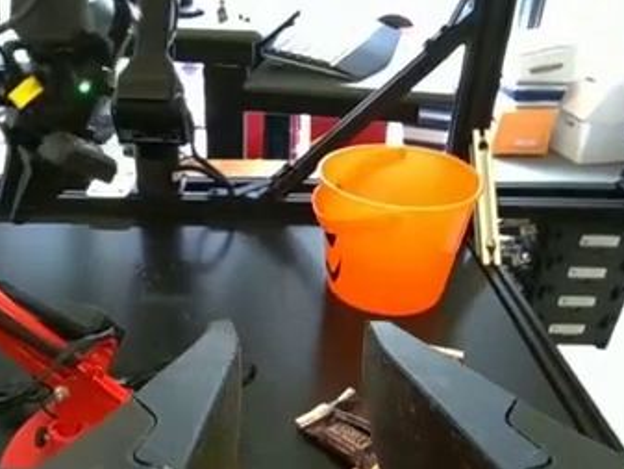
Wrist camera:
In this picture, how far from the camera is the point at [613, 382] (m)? About 1.767 meters
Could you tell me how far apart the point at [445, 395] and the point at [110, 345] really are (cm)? About 28.9 centimeters
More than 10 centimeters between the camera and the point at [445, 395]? No
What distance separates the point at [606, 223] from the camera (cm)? About 75.9 centimeters
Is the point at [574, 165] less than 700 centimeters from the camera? Yes
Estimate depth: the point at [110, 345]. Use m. About 0.330 meters
